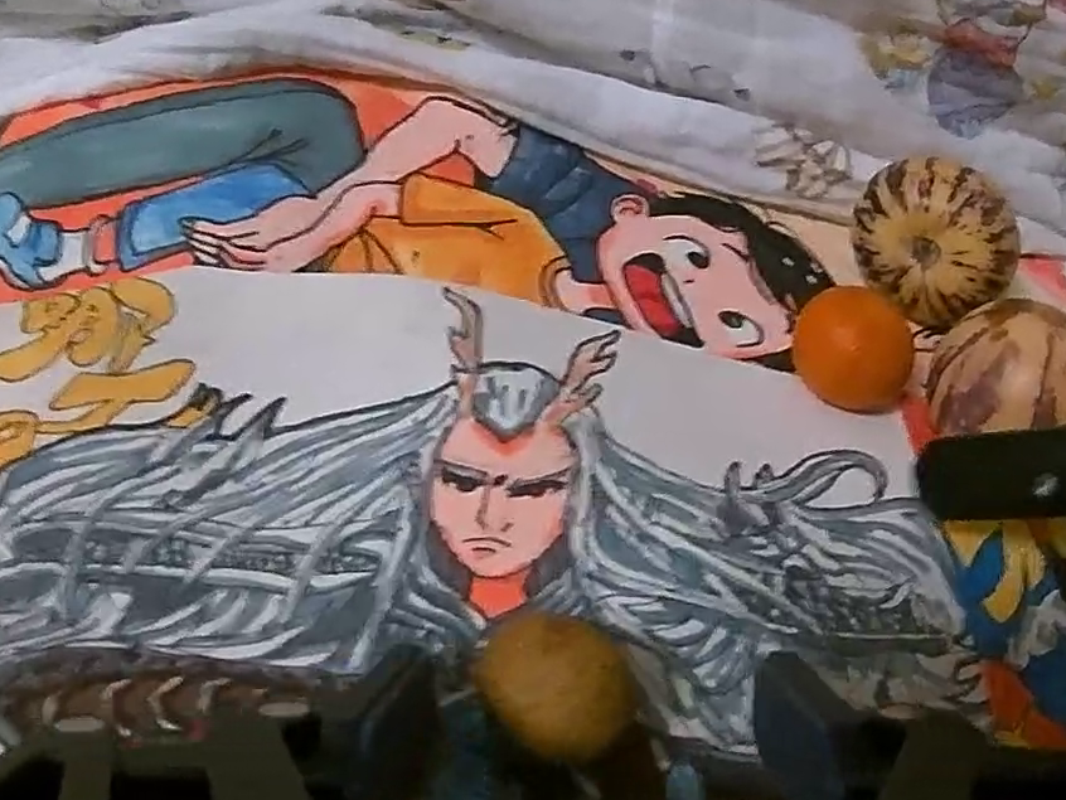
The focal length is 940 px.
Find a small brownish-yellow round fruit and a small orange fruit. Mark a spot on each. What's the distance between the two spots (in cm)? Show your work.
Small brownish-yellow round fruit: pixel (553, 682), depth ≈ 15.5 cm
Small orange fruit: pixel (853, 340), depth ≈ 23.4 cm
Gap in the image plane ≈ 10.0 cm
Depth gap = 23.4 - 15.5 = 7.9 cm
Distance = √(gap in the image plane² + depth gap²) = √(10.0² + 7.9²) = 12.7 cm
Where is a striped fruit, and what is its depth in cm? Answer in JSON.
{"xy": [1014, 363], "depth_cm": 21.9}
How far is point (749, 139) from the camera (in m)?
0.283
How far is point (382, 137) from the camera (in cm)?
26.4
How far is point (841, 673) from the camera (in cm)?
18.6
